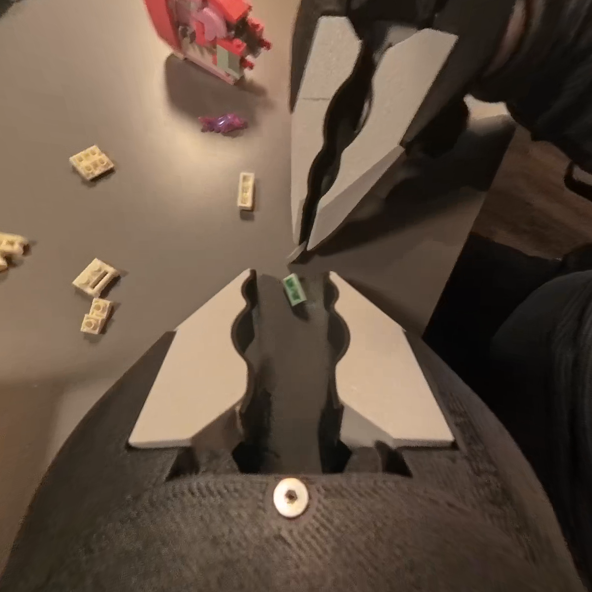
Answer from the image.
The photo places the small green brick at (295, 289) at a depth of 6 inches.
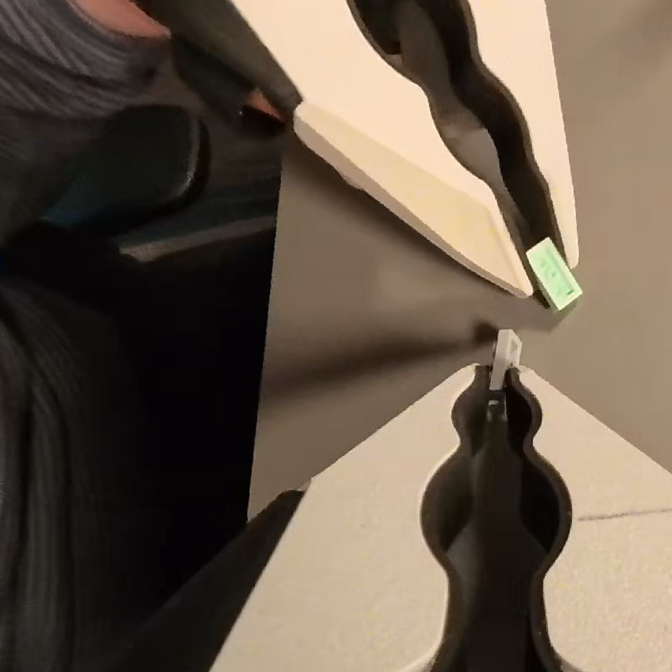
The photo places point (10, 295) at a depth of 12 inches.
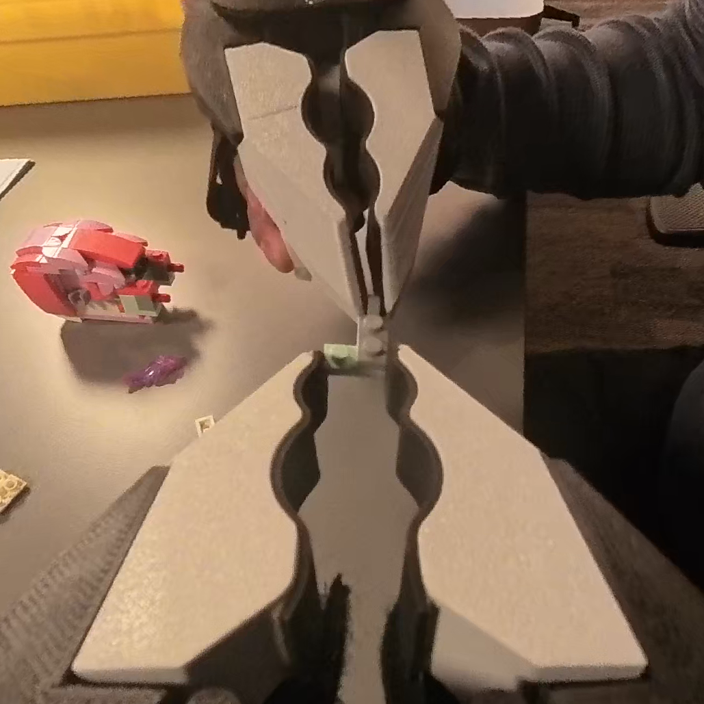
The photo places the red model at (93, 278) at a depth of 11 inches.
